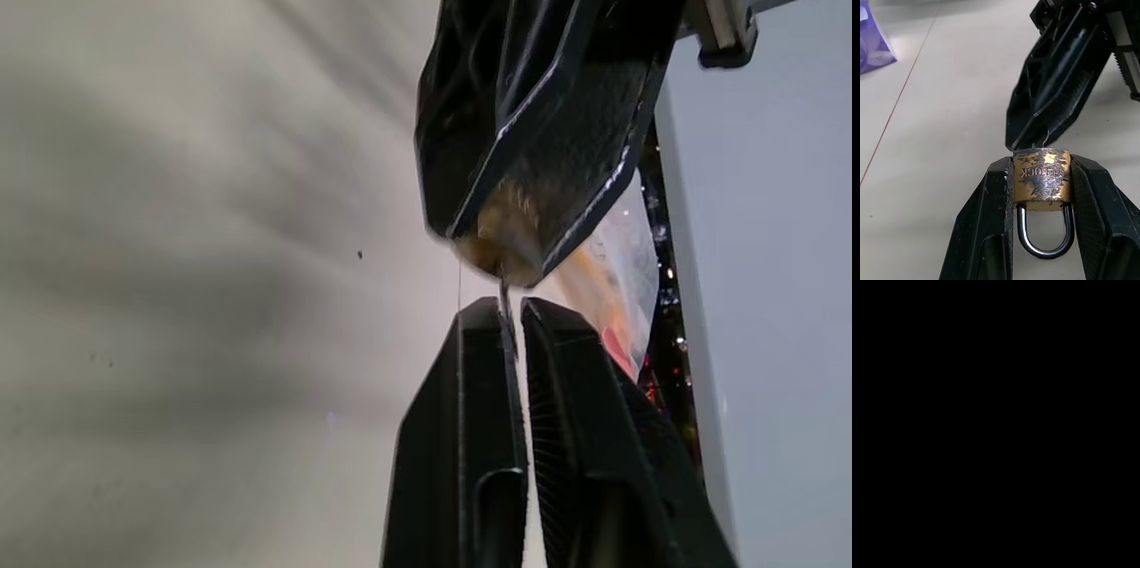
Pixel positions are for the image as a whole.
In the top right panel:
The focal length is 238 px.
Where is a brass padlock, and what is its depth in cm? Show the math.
Location: (1042, 183)
Edges: (1040, 148), (1045, 258)
Size in pixels = √((1045 - 1040)² + (258 - 148)²) = 110 px
Actual size ≈ 4.1 cm
Depth = focal length × actual size / size in pixels = 238 × 4.1 / 110 = 8.9 cm
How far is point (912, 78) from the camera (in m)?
0.33
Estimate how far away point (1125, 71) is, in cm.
12.9
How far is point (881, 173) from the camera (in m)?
0.23
